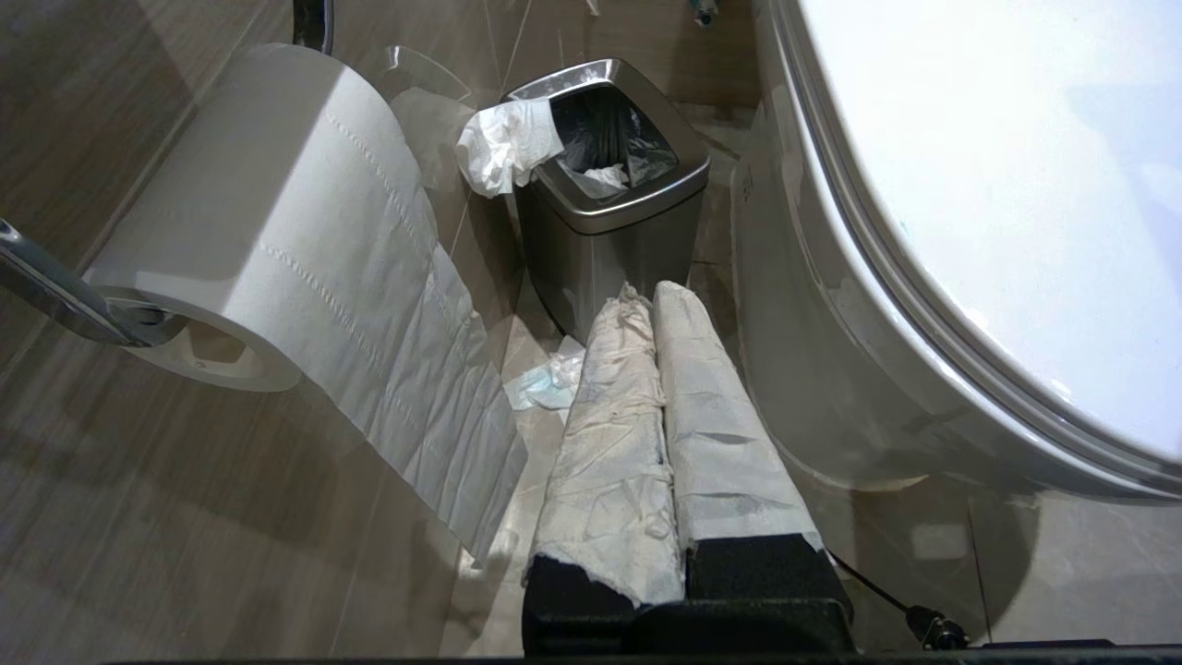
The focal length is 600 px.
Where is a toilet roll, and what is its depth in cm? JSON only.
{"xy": [272, 238], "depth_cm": 17.8}
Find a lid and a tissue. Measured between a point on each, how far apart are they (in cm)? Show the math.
Lid: pixel (999, 104), depth ≈ 40.4 cm
Tissue: pixel (511, 141), depth ≈ 62.4 cm
Gap in the image plane ≈ 36.6 cm
Depth gap = 62.4 - 40.4 = 22.0 cm
Straight-line distance = √(gap in the image plane² + depth gap²) = √(36.6² + 22.0²) = 42.7 cm
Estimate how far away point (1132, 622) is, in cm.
65.9
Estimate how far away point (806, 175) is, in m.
0.455
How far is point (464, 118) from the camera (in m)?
0.586
